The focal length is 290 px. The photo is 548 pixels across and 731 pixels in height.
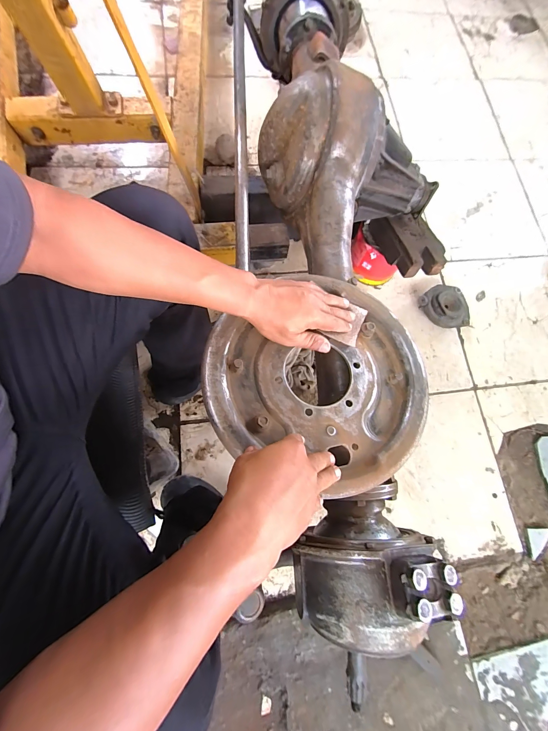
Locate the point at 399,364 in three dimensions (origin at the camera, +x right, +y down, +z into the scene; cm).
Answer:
(17.9, -0.2, 41.1)

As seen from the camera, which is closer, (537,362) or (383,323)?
(383,323)

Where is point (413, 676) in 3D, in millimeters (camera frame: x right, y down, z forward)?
(290, 644, 598)

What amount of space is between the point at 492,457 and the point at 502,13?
1.66 meters

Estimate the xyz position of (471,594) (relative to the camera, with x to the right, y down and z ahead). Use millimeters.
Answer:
(456, 527, 664)

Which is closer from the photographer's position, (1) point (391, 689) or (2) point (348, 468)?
(2) point (348, 468)

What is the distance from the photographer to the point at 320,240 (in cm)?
48.7

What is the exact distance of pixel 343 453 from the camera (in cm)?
36.1

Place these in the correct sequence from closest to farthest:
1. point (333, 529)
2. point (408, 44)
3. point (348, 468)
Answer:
point (348, 468), point (333, 529), point (408, 44)

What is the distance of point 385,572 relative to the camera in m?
0.31

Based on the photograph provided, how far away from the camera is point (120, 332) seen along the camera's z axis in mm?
367

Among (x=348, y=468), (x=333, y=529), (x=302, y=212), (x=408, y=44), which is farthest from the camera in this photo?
(x=408, y=44)

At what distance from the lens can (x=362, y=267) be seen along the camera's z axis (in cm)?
79.5

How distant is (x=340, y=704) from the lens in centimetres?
57.2

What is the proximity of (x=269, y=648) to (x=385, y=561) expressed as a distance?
18.53 inches

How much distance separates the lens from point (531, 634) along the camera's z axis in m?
0.62

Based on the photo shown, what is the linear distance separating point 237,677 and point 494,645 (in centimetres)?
55.1

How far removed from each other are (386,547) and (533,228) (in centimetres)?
112.2

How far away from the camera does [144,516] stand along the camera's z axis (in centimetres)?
46.9

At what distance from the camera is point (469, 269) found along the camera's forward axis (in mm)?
871

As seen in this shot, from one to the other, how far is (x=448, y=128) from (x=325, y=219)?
2.954ft

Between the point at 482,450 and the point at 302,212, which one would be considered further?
the point at 482,450

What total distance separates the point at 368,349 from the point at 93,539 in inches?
15.80
